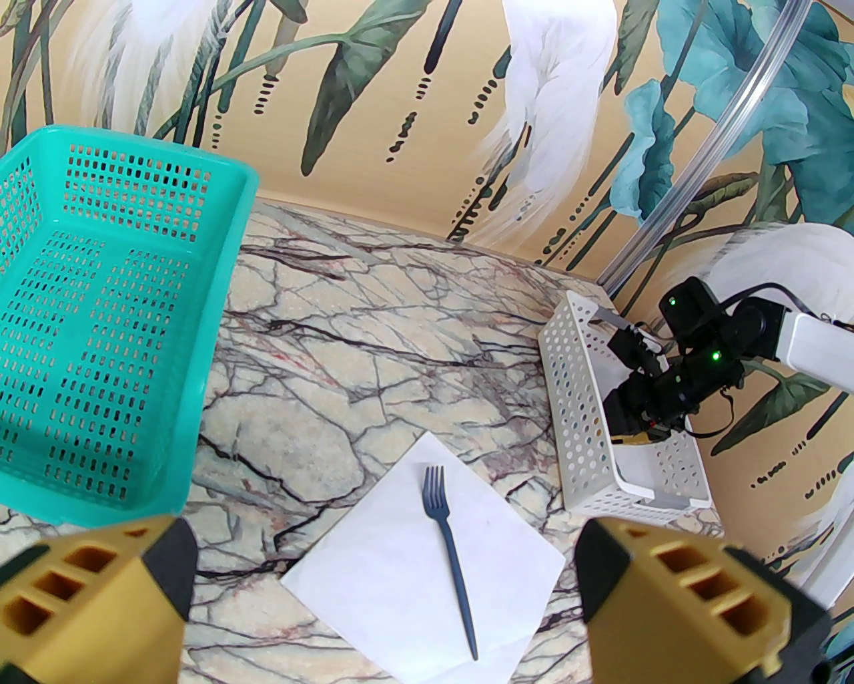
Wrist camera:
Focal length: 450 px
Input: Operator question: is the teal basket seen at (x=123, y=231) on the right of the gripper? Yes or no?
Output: no
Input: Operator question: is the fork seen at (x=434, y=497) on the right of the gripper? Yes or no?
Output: yes
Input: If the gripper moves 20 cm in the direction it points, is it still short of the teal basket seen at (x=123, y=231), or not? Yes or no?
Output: yes
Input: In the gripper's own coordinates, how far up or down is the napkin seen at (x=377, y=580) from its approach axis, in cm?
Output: 21.7 cm down
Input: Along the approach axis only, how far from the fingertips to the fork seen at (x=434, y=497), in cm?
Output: 19.3 cm
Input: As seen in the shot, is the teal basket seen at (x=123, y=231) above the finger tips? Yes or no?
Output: yes
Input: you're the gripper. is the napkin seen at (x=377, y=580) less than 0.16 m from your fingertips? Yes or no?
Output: no
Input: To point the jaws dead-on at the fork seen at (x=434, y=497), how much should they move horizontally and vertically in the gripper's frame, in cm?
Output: 5.3 cm right, 21.0 cm down
